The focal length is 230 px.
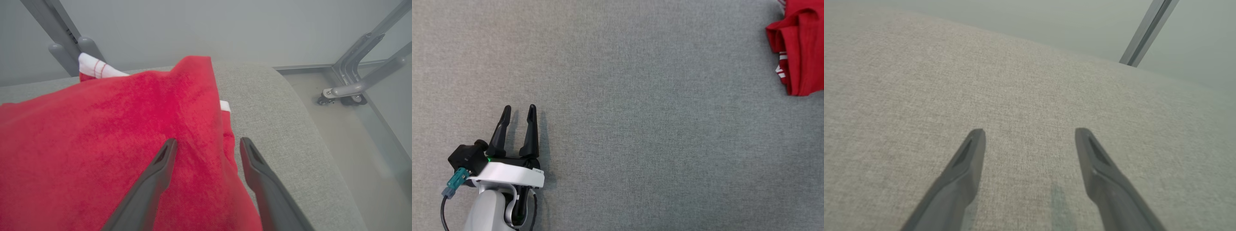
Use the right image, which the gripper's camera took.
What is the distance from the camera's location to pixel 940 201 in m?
0.072

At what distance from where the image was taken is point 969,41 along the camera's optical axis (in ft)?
0.854

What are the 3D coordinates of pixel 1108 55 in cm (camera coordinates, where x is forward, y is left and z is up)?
(63.6, -22.2, 17.0)

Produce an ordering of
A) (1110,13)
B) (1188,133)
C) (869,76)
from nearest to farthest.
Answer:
(869,76), (1188,133), (1110,13)

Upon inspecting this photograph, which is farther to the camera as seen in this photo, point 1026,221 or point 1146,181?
point 1146,181

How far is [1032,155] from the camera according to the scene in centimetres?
14.3

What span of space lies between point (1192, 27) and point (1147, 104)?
1.714 feet

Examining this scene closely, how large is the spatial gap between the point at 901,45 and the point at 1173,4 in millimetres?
624

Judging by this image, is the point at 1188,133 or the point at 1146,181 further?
the point at 1188,133

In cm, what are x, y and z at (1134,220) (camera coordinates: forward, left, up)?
(6.3, -2.8, -2.9)

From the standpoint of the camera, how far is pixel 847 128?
0.128 meters

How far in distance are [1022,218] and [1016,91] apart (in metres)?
0.108

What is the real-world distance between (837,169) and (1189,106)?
0.314 m

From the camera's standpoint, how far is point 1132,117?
206 millimetres

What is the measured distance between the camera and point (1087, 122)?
0.598 ft

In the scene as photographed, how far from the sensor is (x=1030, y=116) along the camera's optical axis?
0.172 m

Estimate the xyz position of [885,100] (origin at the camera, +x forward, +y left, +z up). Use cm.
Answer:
(15.2, 9.6, 1.0)

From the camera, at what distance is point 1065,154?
15.0cm

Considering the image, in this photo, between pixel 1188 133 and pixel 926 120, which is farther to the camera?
pixel 1188 133

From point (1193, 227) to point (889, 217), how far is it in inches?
6.31

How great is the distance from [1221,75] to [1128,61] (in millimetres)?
315

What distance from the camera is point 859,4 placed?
28.4 cm

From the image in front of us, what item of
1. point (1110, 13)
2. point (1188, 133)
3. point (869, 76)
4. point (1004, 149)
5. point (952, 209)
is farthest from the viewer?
point (1110, 13)
